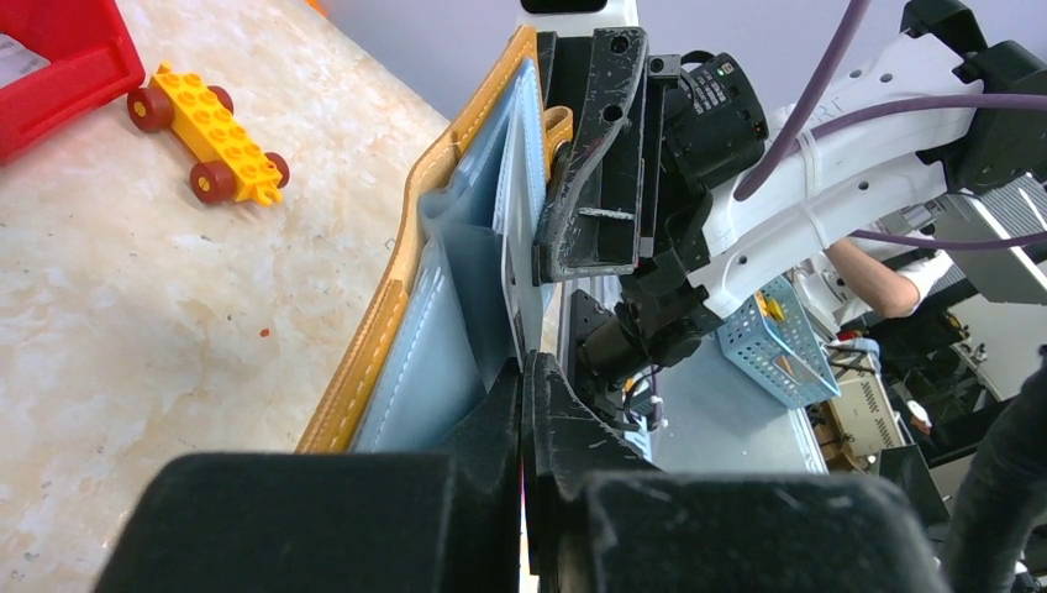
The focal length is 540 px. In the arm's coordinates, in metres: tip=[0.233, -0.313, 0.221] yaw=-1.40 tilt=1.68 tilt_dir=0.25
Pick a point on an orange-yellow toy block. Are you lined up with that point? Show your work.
Orange-yellow toy block: pixel (237, 173)
Going straight down, the gripper lands at: (266, 584)
Gap right in the picture ≈ -0.116 m
Gap up in the picture ≈ 0.220 m
Picture right, in the arm's axes = (cos(yaw), sin(yaw)) = (cos(-1.40), sin(-1.40)) = (0.170, -0.985)
Picture up, in the arm's axes = (-sin(yaw), cos(yaw)) = (0.985, 0.170)
Move = gap right * picture right + gap up * picture up = -0.116 * (0.170, -0.985) + 0.220 * (0.985, 0.170) = (0.197, 0.152) m
Goal = tip + move = (0.233, -0.313) + (0.197, 0.152) = (0.430, -0.161) m
Length of the move = sqrt(0.197^2 + 0.152^2) = 0.249 m
Lined up (within 0.02 m)? 0.249 >= 0.02, so no
